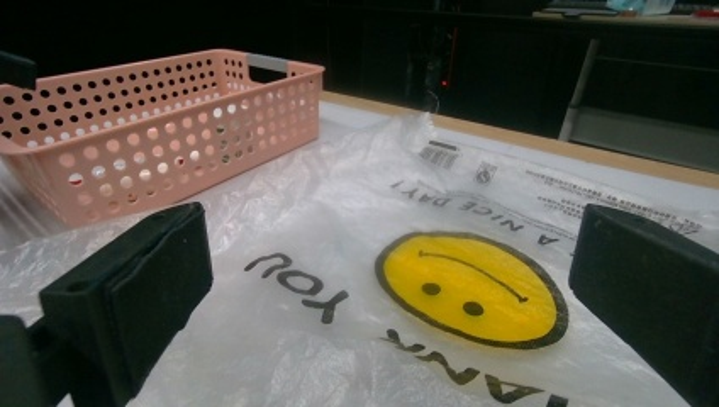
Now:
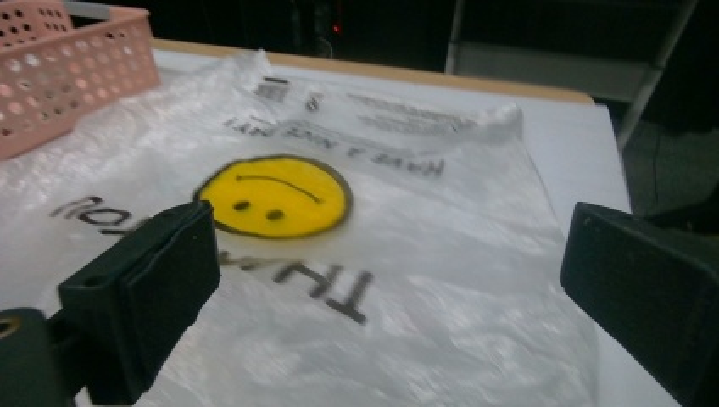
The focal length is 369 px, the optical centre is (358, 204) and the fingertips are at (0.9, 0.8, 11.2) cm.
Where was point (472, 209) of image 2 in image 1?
out of view
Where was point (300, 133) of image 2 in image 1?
[480, 209]
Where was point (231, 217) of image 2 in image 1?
[423, 303]
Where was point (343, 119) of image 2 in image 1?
[521, 197]
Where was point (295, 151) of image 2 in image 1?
[478, 230]
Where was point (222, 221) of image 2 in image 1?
[416, 306]
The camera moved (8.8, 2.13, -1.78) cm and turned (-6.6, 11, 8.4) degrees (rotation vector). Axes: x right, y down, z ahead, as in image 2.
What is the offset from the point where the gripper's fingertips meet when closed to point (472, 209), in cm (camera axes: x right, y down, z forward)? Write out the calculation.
Match in image 1: out of view, so can't triangulate
Depth ≈ 25.5 cm
Right of the camera = (x − centre x) × depth / focal length = (472 − 358) × 25.5 / 369 = 7.9 cm
Down from the camera = (y − centre y) × depth / focal length = (209 − 204) × 25.5 / 369 = 0.3 cm
Offset = (right, down, depth) − fingertips = (7.9, 0.3, 25.5) − (0.9, 0.8, 11.2) = (7.0, -0.5, 14.3) cm
Between the fingers? no
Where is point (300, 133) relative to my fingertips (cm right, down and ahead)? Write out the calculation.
Match in image 1: (480, 209)
Lens distortion: small
Corrected for the turn = (480, 209) rotated by (6.6, -11, -8.4) degrees = (402, 155)
Disparity in x = 402 − 300 = 102 px
Pixels from centre = 402 − 358 = 44 px
Depth = (focal length × move right − pixels from centre × move ahead) / disparity = (369 × 8.8 − 44 × (-1.78)) / 102 = (3247.2 − (-78.32)) / 102 = 3325.52 / 102 = 32.6 cm
Right of the camera = (x − centre x) × depth / focal length = (300 − 358) × 32.6 / 369 = -5.1 cm
Down from the camera = (y − centre y) × depth / focal length = (133 − 204) × 32.6 / 369 = -6.3 cm
Offset = (right, down, depth) − fingertips = (-5.1, -6.3, 32.6) − (0.9, 0.8, 11.2) = (-6.0, -7.1, 21.4) cm
Between the fingers? no
